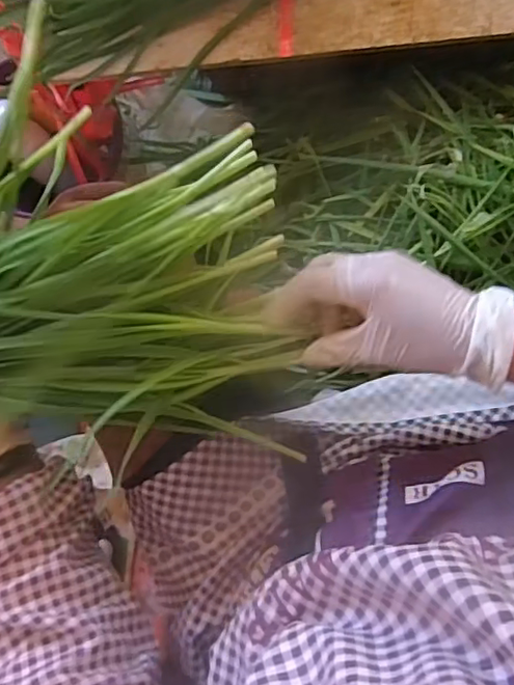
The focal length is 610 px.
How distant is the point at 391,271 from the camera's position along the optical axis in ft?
1.20

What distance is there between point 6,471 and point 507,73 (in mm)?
619

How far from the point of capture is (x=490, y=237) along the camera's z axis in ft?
1.93

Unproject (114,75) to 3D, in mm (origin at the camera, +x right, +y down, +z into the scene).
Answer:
(-152, -288, 645)

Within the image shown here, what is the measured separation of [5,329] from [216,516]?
0.690 feet

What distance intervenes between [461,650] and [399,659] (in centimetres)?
2.6

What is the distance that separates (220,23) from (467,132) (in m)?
0.28

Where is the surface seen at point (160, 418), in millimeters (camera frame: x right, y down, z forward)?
(-65, 51, 433)

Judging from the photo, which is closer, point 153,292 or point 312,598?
point 312,598

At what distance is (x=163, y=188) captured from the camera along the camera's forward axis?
353 mm

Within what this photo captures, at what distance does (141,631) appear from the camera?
0.45 meters

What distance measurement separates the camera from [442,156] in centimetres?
60.3

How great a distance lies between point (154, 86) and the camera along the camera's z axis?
0.76 metres

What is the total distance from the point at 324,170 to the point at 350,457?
1.086ft

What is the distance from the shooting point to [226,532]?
1.600ft

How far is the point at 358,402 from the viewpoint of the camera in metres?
0.52

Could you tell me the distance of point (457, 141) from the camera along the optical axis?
0.60m

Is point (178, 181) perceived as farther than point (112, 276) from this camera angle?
No

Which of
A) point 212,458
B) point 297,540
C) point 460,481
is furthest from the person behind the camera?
point 212,458

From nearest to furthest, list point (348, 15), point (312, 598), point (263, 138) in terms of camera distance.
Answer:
point (312, 598) → point (348, 15) → point (263, 138)

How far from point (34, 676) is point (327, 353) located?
0.26 meters

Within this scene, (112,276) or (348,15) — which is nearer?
(112,276)

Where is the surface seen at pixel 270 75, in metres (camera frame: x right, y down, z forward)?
(0.017, -0.333, 0.735)
